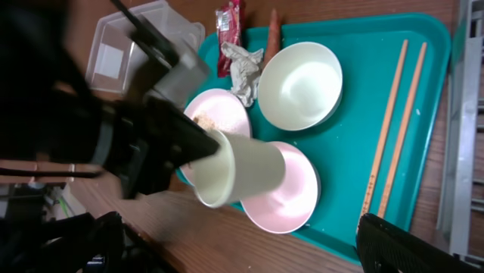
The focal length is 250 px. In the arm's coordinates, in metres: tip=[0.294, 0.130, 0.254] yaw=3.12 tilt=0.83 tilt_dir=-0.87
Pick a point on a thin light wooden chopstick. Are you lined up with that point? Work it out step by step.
Thin light wooden chopstick: pixel (409, 106)
Where the gripper would land, going straight down: (363, 191)
Error right in the image ≈ 0.056 m
Error up in the image ≈ 0.097 m
Image right, in the arm's axes = (cos(yaw), sin(yaw)) = (cos(3.12), sin(3.12)) = (-1.000, 0.022)
Image up, in the arm's axes = (-sin(yaw), cos(yaw)) = (-0.022, -1.000)
Move = error right × image right + error up × image up = 0.056 × (-1.000, 0.022) + 0.097 × (-0.022, -1.000) = (-0.058, -0.096) m
Goal = tip + move = (0.294, 0.130) + (-0.058, -0.096) = (0.236, 0.034) m
Length of the move = √((-0.058)² + (-0.096)²) = 0.112 m
Lined up (within 0.02 m)? 0.112 ≥ 0.02, so no
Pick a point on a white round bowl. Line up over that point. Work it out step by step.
White round bowl: pixel (301, 78)
Where the gripper would land, going straight down: (363, 191)
Error right in the image ≈ -0.069 m
Error up in the image ≈ 0.158 m
Image right, in the arm's axes = (cos(yaw), sin(yaw)) = (cos(3.12), sin(3.12)) = (-1.000, 0.022)
Image up, in the arm's axes = (-sin(yaw), cos(yaw)) = (-0.022, -1.000)
Move = error right × image right + error up × image up = -0.069 × (-1.000, 0.022) + 0.158 × (-0.022, -1.000) = (0.066, -0.160) m
Goal = tip + move = (0.294, 0.130) + (0.066, -0.160) = (0.360, -0.030) m
Length of the move = √(0.066² + (-0.160)²) = 0.173 m
Lined up to begin with (within 0.02 m)? 0.173 ≥ 0.02, so no
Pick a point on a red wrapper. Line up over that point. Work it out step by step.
Red wrapper: pixel (229, 14)
Where the gripper would land, going straight down: (363, 191)
Error right in the image ≈ -0.188 m
Error up in the image ≈ 0.299 m
Image right, in the arm's axes = (cos(yaw), sin(yaw)) = (cos(3.12), sin(3.12)) = (-1.000, 0.022)
Image up, in the arm's axes = (-sin(yaw), cos(yaw)) = (-0.022, -1.000)
Move = error right × image right + error up × image up = -0.188 × (-1.000, 0.022) + 0.299 × (-0.022, -1.000) = (0.181, -0.303) m
Goal = tip + move = (0.294, 0.130) + (0.181, -0.303) = (0.475, -0.173) m
Length of the move = √(0.181² + (-0.303)²) = 0.353 m
Lined up to begin with (within 0.02 m)? 0.353 ≥ 0.02, so no
